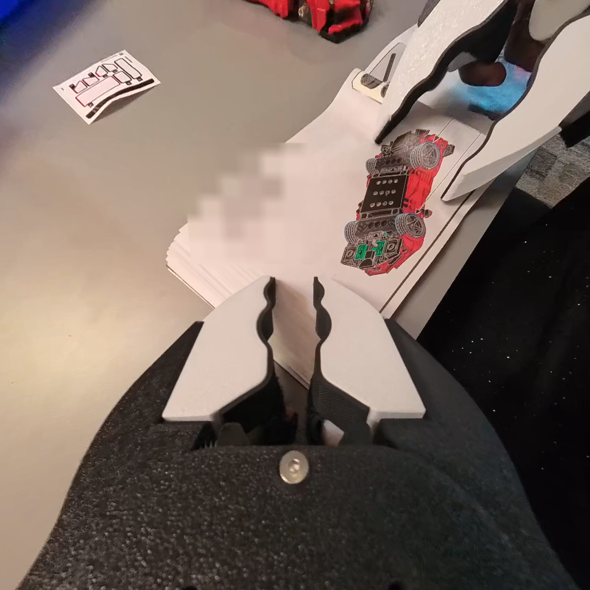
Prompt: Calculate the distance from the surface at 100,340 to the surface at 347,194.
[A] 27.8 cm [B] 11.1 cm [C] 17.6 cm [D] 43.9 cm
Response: [C]

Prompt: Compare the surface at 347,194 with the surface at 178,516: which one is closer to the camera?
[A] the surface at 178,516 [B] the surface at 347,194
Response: [A]

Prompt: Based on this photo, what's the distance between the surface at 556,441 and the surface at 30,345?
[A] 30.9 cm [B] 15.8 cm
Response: [A]

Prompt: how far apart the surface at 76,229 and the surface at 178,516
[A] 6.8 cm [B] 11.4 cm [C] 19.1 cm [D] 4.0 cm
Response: [C]

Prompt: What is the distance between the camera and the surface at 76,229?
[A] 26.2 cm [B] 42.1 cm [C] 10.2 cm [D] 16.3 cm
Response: [D]

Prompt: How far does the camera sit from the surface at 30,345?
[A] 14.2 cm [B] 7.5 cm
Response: [A]

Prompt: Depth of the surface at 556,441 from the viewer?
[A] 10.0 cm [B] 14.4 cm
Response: [B]

